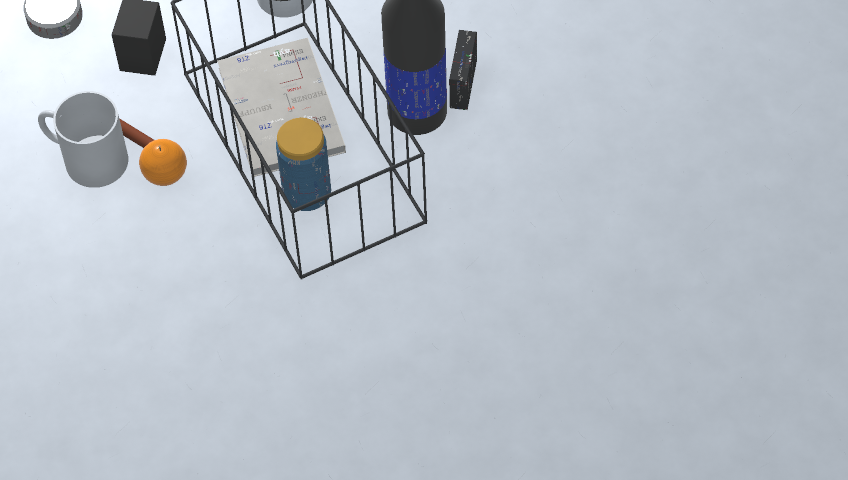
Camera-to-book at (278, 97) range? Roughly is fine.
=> About 3.3 m
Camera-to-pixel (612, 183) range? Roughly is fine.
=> About 3.3 m
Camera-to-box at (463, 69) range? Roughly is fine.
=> About 3.3 m
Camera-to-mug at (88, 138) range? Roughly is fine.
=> About 3.3 m
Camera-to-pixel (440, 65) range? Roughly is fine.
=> About 3.2 m
